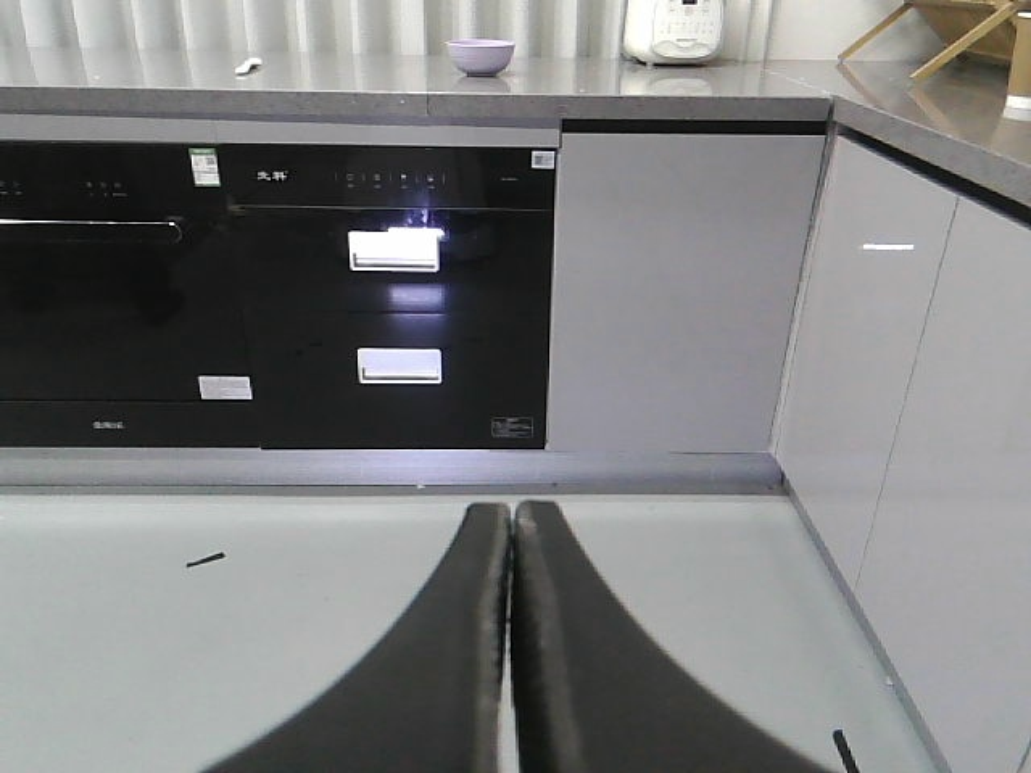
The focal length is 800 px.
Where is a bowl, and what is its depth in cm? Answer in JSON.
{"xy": [474, 55], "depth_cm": 149.4}
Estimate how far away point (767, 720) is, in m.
1.174
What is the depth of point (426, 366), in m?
1.578
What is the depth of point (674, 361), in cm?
157.6
